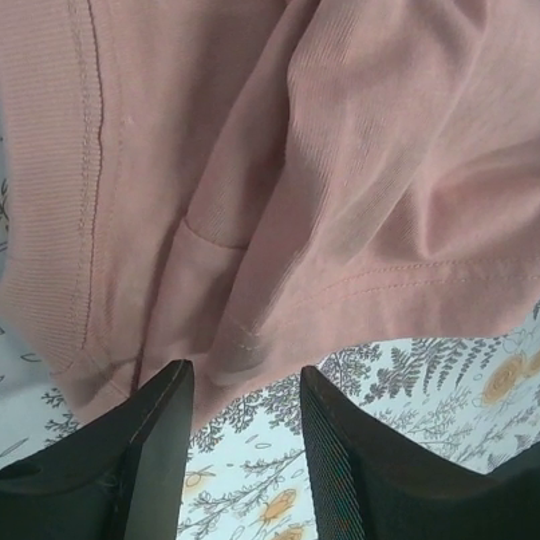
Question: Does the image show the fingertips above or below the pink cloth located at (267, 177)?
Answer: Below.

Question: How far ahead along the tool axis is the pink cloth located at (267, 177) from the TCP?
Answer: 2.5 cm forward.

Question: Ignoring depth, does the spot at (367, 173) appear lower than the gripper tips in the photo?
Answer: No.

